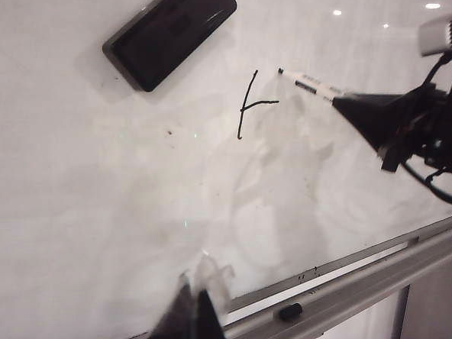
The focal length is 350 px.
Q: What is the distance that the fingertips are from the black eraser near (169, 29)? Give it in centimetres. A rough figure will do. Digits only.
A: 25
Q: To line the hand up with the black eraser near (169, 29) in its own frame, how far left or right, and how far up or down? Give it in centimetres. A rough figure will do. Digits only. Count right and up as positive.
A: [-4, 3]
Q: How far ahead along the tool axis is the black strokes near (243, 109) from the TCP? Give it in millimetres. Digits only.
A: 306
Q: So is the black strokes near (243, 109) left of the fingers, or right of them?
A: right
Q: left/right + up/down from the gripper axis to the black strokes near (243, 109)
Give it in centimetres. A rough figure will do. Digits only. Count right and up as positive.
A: [3, -6]
